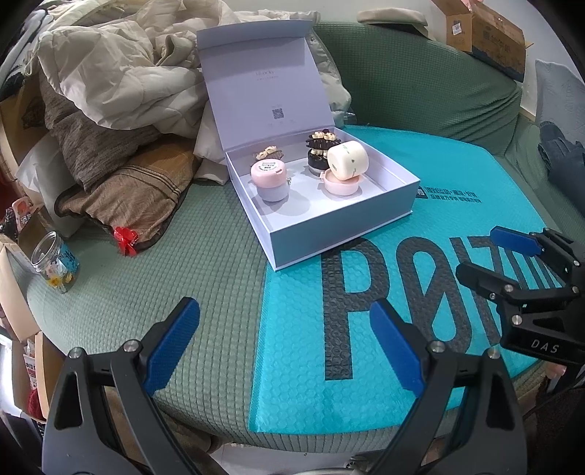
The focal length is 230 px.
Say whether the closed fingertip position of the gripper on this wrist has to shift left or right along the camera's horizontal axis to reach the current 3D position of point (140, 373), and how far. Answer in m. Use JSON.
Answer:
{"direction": "left", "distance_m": 0.053}

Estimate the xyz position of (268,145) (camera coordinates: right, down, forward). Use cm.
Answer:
(-2.9, -15.9, 37.9)

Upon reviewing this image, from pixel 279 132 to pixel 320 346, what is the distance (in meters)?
0.345

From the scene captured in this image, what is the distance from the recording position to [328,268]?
0.251 m

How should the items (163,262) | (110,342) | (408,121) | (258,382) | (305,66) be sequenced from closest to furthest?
(258,382), (110,342), (163,262), (305,66), (408,121)

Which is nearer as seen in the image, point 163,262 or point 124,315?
point 124,315

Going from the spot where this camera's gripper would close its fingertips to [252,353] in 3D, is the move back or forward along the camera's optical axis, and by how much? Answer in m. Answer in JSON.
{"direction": "forward", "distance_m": 0.062}

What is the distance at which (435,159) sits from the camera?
0.425 m

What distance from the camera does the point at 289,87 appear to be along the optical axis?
35.8cm

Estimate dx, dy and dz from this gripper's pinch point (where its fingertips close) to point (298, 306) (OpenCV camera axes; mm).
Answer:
(13, 38, 90)

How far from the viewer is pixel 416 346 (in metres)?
0.067

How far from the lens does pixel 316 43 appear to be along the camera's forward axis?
428mm

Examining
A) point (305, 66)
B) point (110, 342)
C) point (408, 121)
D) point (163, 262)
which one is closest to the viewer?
point (110, 342)

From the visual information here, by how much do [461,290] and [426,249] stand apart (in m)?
0.076

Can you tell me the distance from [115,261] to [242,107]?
335mm

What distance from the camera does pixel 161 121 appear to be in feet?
1.031

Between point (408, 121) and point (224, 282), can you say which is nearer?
point (224, 282)

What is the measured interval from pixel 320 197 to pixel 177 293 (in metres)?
0.241

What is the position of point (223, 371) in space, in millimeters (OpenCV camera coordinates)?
(-59, 130, 179)

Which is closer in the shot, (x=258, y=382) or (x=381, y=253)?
(x=258, y=382)

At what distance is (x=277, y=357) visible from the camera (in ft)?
0.609

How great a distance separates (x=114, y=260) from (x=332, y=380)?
0.347 m

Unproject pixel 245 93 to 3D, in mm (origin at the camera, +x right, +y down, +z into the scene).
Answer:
(-72, -251, 338)

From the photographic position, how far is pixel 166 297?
0.238m

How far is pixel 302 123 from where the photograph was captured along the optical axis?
0.382 m

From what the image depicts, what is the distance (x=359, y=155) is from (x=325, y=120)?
15.1 cm

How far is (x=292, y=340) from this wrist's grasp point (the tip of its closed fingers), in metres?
0.093
